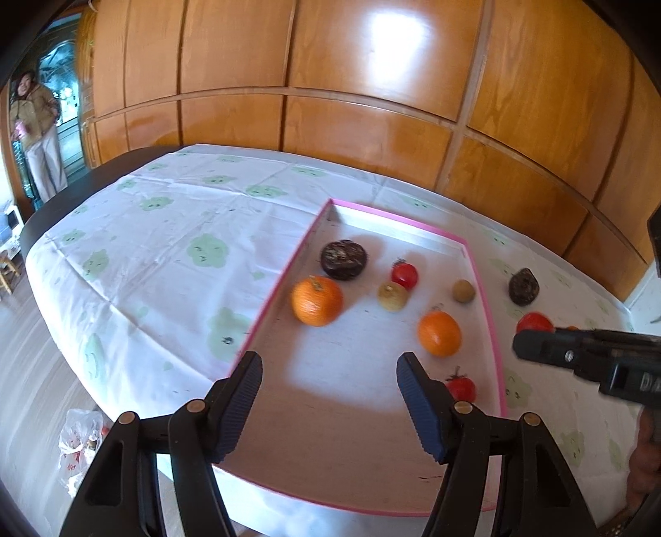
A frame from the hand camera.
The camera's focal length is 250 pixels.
Query: Depth of the pink-rimmed tray from the viewer?
Result: 14.5 cm
Query: Please work out how wide the orange at (317,299) is.
Result: 3.9 cm
Query: Okay, the orange at (317,299) versus the dark wrinkled fruit at (524,288): which one's closer to the camera?
Result: the orange
